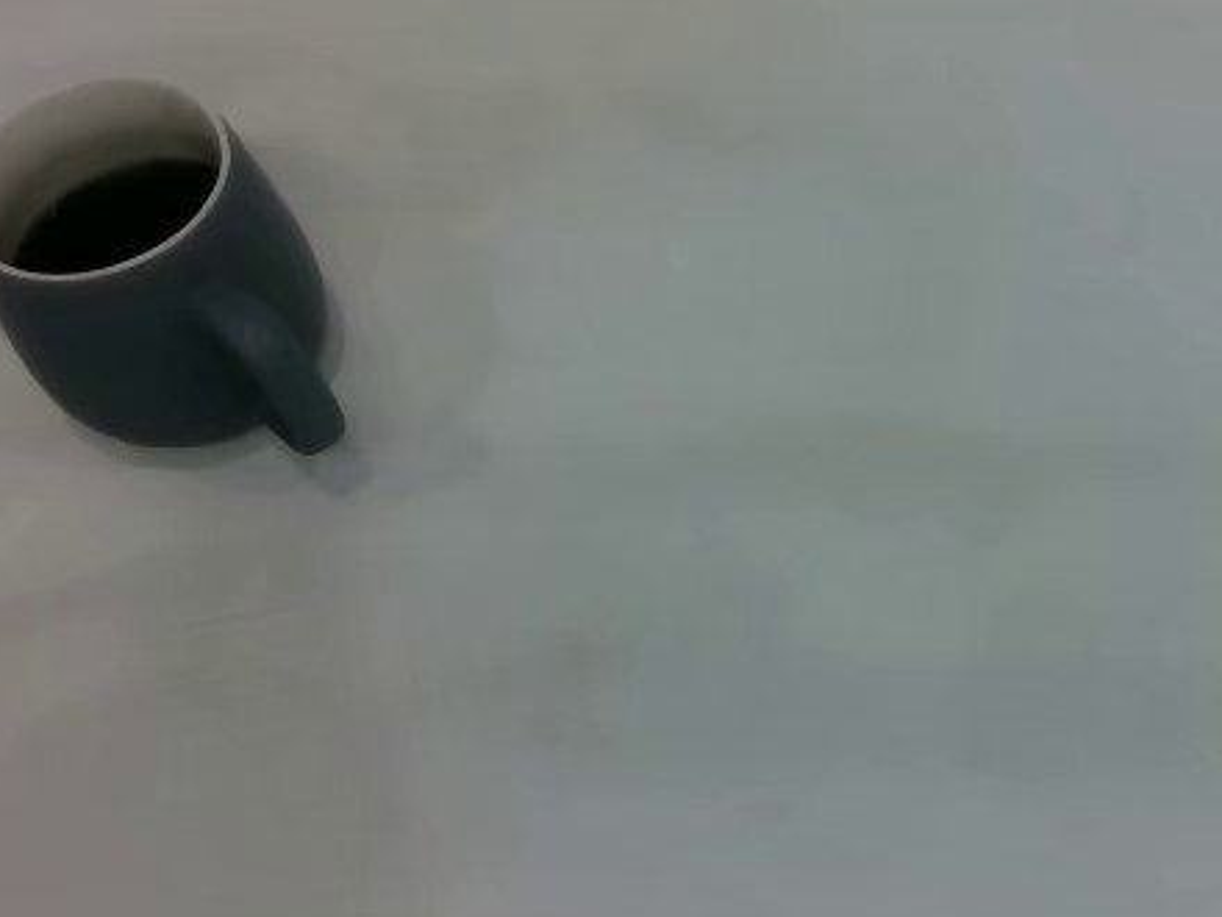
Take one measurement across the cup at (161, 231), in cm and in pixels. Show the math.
Actual span ≈ 11.3 cm
Edges: (161, 87), (161, 445)
Span in pixels = 445 − 87 = 358 px
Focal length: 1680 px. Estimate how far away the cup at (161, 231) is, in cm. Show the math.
Distance from the camera = focal length × actual span ÷ span in pixels = 1680 × 11.3 ÷ 358 = 53.0 cm
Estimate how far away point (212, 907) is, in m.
0.480
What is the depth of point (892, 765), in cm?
50.2
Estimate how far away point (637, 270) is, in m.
0.594
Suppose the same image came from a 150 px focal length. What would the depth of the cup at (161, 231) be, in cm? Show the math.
Distance from the camera = focal length × actual span ÷ span in pixels = 150 × 11.3 ÷ 358 = 4.7 cm
